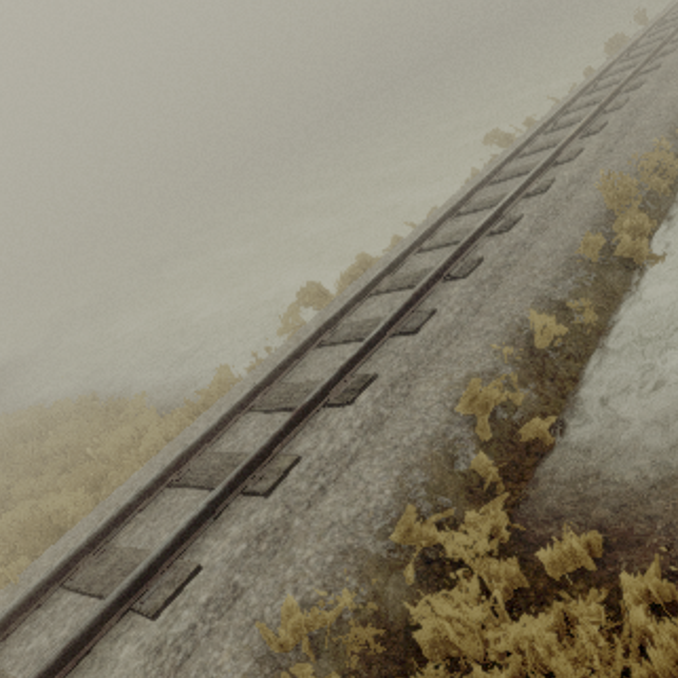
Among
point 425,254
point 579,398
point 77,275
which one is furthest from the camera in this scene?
point 77,275

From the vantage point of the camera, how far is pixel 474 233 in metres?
10.3

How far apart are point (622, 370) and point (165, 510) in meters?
5.27

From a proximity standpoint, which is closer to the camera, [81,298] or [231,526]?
[231,526]

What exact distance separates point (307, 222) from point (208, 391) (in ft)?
54.6

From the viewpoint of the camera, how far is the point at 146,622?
6392 millimetres

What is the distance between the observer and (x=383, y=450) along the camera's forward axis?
6960 millimetres

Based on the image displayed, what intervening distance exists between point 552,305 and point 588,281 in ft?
2.33

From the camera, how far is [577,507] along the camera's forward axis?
5.58m

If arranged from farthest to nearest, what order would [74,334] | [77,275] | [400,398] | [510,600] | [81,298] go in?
[77,275] → [81,298] → [74,334] → [400,398] → [510,600]

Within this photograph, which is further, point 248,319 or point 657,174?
point 248,319

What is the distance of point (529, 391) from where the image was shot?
6949 millimetres

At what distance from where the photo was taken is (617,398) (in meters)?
6.58

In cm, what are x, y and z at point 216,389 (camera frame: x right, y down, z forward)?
(-192, 77, 1178)

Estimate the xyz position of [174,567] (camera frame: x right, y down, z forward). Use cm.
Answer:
(-145, 206, 681)

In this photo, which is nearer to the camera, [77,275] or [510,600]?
[510,600]

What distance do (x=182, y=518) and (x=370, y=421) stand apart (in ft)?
7.25

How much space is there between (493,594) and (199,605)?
103 inches

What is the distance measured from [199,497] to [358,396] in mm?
2019

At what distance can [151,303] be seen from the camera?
27.7 meters

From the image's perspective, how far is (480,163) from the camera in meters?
21.8

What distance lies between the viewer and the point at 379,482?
6544 millimetres

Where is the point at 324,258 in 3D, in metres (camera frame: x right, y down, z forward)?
(-0.34, -2.41, 19.94)
